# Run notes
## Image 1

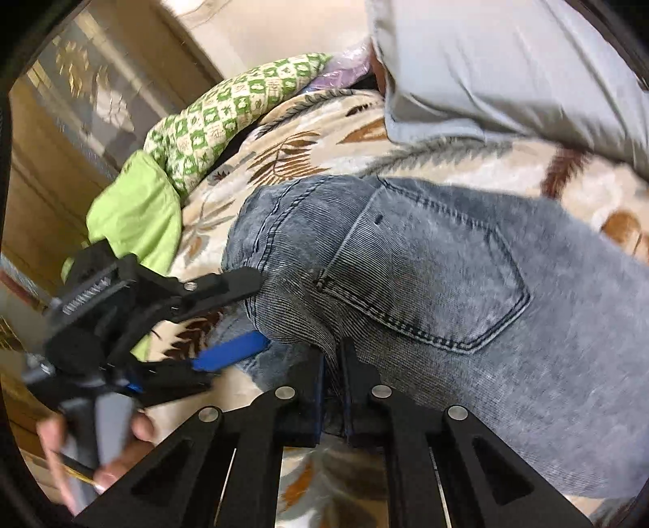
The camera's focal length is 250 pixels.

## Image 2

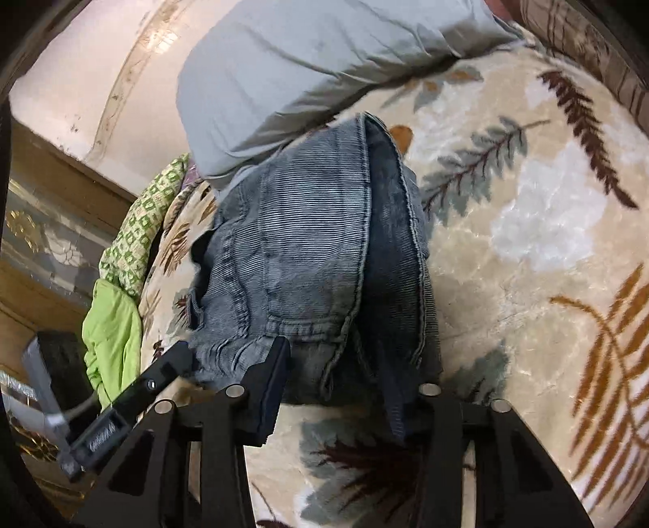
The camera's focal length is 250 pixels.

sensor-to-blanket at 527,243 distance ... 12.6 cm
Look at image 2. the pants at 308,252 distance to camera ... 13.3 cm
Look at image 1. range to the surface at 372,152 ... 32.7 cm
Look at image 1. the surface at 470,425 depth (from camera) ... 5.7 cm
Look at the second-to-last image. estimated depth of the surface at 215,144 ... 45.0 cm
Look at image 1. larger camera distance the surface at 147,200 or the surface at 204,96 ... the surface at 204,96
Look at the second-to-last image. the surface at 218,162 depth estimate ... 49.6 cm
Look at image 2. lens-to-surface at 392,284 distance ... 12.4 cm
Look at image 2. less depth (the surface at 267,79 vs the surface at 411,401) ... the surface at 411,401
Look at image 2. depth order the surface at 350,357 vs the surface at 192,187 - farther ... the surface at 192,187
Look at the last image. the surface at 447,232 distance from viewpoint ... 17.2 cm
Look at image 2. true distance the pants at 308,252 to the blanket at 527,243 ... 14.6 cm
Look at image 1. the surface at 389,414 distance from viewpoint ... 6.6 cm
